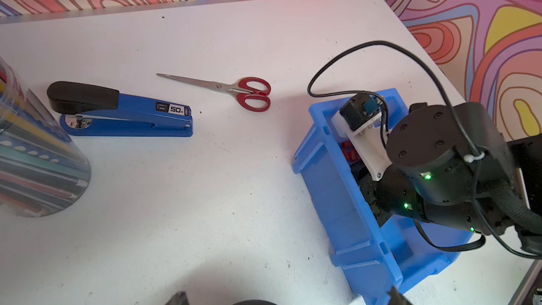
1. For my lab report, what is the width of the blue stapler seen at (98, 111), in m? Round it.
It measures about 0.05m.
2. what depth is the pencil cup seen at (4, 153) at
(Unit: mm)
About 188mm from the camera.
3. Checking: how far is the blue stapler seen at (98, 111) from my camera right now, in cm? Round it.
The camera is 29cm from the blue stapler seen at (98, 111).
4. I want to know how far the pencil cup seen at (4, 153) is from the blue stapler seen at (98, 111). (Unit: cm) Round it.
I get 12cm.
